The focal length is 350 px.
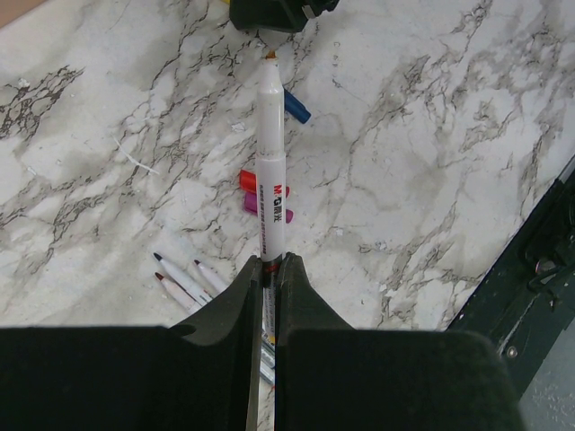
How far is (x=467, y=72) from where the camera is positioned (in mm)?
361

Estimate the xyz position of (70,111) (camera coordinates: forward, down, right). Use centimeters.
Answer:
(24.3, -7.6, -15.4)

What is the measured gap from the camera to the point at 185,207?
268 mm

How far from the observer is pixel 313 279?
30.0 centimetres

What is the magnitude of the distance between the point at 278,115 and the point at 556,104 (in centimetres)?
44.8

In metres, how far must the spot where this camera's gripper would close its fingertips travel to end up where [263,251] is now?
0.02

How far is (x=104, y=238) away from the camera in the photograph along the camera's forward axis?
0.817 feet

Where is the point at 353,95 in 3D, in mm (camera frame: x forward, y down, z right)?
(317, -112, 56)

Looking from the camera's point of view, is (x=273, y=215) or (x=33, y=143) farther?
(x=33, y=143)

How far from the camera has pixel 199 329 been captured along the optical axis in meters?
0.07

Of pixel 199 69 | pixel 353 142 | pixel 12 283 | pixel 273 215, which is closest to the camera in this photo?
pixel 273 215

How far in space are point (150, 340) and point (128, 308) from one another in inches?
9.79

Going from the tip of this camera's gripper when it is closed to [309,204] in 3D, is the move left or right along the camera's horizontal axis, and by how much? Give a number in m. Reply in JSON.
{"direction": "right", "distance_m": 0.023}

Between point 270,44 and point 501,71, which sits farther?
point 501,71

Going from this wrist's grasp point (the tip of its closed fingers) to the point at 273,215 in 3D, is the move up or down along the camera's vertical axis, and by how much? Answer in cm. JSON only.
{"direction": "up", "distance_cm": 2.0}

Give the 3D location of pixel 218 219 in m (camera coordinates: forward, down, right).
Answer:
(0.276, -0.001, -0.056)

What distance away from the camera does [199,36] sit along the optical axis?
273mm

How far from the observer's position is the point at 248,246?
28.3cm

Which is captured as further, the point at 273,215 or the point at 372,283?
the point at 372,283

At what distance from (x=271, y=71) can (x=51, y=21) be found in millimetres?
235

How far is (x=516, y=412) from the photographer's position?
30mm

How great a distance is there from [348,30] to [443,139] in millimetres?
139

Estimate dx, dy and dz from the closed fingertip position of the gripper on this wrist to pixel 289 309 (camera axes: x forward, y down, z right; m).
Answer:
(-0.060, 0.004, 0.007)

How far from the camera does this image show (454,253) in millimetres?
351

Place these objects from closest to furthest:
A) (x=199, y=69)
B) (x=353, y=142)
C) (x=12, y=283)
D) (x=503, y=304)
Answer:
(x=12, y=283) → (x=199, y=69) → (x=353, y=142) → (x=503, y=304)

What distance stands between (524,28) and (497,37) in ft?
0.14

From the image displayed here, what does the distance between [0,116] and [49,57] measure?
0.05 metres
